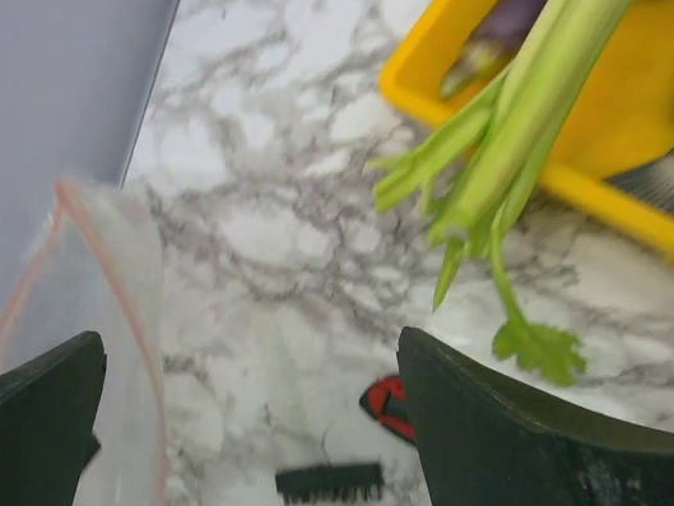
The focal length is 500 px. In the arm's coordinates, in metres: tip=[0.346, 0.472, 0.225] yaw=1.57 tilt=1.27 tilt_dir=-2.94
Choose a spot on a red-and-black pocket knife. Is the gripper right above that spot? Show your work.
Red-and-black pocket knife: at (384, 398)
Where the gripper would land: (443, 395)
Gap right in the picture: about -0.033 m
Gap up in the picture: about -0.001 m
Picture right, in the arm's axes = (cos(yaw), sin(yaw)) = (cos(1.57), sin(1.57)) = (0.001, 1.000)
Picture up, in the arm's axes = (-sin(yaw), cos(yaw)) = (-1.000, 0.001)
Move = gap right * picture right + gap up * picture up = -0.033 * (0.001, 1.000) + (-0.001) * (-1.000, 0.001) = (0.001, -0.033) m
Goal = tip + move = (0.346, 0.472) + (0.001, -0.033) = (0.347, 0.439) m
Length of the move = sqrt(0.001^2 + (-0.033)^2) = 0.033 m
Lined up (within 0.02 m)? 0.033 >= 0.02, so no
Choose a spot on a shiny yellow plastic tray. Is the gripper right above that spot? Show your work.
Shiny yellow plastic tray: at (618, 128)
Where the gripper would land: (443, 395)
Gap right in the picture: about 0.121 m
Gap up in the picture: about 0.143 m
Picture right, in the arm's axes = (cos(yaw), sin(yaw)) = (cos(1.57), sin(1.57)) = (0.001, 1.000)
Picture up, in the arm's axes = (-sin(yaw), cos(yaw)) = (-1.000, 0.001)
Move = gap right * picture right + gap up * picture up = 0.121 * (0.001, 1.000) + 0.143 * (-1.000, 0.001) = (-0.143, 0.121) m
Goal = tip + move = (0.346, 0.472) + (-0.143, 0.121) = (0.203, 0.593) m
Length of the move = sqrt((-0.143)^2 + 0.121^2) = 0.187 m
Lined up (within 0.02 m)? 0.187 >= 0.02, so no
